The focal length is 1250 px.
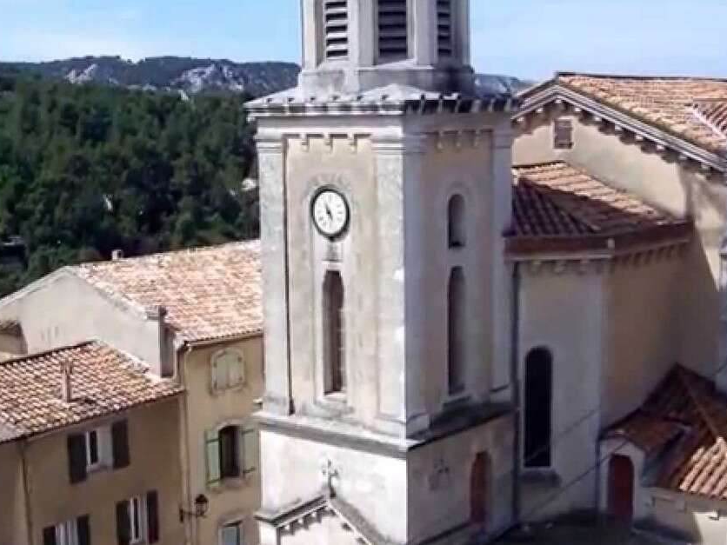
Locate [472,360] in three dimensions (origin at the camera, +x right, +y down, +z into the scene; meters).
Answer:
(1.87, 1.51, 21.56)

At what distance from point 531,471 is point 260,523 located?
497 cm

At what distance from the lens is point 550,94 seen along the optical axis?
24789mm

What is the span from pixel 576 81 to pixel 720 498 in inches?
349

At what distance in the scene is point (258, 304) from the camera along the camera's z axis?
30131 mm

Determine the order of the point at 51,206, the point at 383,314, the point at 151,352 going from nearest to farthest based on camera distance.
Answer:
1. the point at 383,314
2. the point at 151,352
3. the point at 51,206

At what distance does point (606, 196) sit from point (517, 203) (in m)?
2.12

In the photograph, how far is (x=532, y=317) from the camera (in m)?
22.1

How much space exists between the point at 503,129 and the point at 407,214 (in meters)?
2.80

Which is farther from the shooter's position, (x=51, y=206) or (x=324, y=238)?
(x=51, y=206)

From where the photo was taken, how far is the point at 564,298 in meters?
22.0

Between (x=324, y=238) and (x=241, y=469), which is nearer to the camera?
(x=324, y=238)

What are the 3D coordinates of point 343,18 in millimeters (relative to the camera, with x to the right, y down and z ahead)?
(-337, -4180, 20587)

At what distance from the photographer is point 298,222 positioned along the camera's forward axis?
21440mm

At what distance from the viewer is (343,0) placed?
20524 millimetres

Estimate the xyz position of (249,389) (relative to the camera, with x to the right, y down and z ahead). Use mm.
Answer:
(-2671, 2744, 29122)

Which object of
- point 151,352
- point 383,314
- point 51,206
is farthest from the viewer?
point 51,206

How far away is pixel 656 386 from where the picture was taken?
23817 mm

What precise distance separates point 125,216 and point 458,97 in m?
60.0

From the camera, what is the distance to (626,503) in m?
22.4

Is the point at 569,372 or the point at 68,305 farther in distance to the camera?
the point at 68,305

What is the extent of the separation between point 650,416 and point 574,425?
1.50 metres

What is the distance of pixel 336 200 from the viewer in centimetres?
2082
